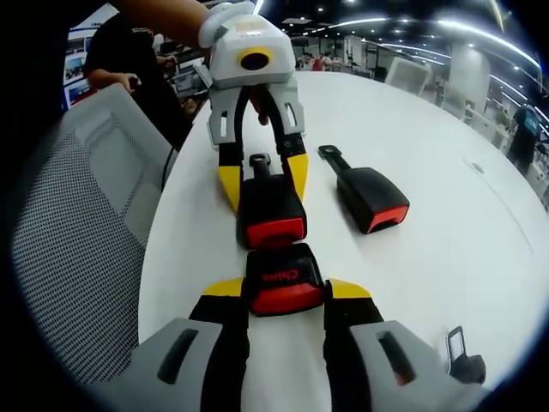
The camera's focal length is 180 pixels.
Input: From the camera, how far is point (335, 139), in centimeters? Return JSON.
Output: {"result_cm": 28.1}
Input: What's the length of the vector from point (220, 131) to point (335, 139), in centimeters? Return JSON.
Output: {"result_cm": 19.6}
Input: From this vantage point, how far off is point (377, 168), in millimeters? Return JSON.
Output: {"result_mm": 218}
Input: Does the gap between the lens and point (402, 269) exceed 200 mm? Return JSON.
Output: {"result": false}
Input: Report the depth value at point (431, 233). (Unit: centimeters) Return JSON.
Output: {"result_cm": 13.9}
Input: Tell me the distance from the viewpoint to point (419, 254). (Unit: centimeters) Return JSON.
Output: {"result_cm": 12.7}
